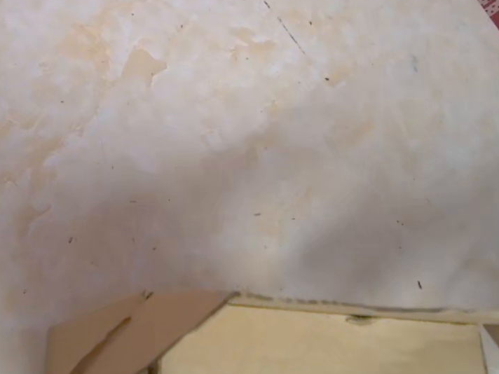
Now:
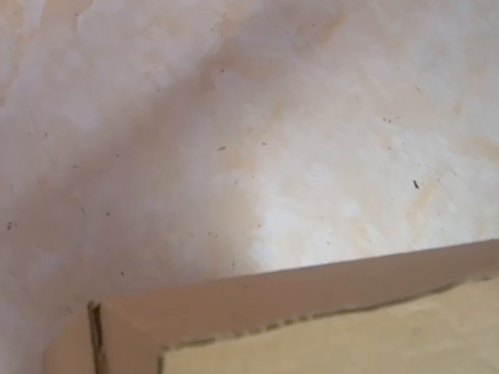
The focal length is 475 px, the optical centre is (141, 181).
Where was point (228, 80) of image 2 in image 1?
[270, 157]
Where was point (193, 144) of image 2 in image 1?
[234, 205]
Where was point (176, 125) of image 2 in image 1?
[222, 186]
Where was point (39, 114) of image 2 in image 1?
[110, 150]
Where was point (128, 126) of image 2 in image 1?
[182, 177]
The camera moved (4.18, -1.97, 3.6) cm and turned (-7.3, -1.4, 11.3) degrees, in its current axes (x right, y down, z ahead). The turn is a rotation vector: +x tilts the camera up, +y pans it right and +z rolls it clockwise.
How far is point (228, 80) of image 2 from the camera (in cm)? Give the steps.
Match in image 1: (270, 157)
Lens distortion: small, but non-square pixels can throw off triangulation
Estimated depth ~ 34.5 cm
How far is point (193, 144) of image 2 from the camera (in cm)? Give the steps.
Match in image 1: (234, 205)
Lens distortion: small
Corrected for the turn = (234, 205) rotated by (7.3, 1.4, -11.3) degrees = (243, 125)
Shift in x = 243 - 193 = 50 px
Pixels from centre = 243 - 141 = 102 px
Depth = (focal length * move right - pixels from centre * move ahead) / shift = (475 * 4.18 - 102 * 3.6) / 50 = (1985.5 - 367.2) / 50 = 1618.3 / 50 = 32.4 cm
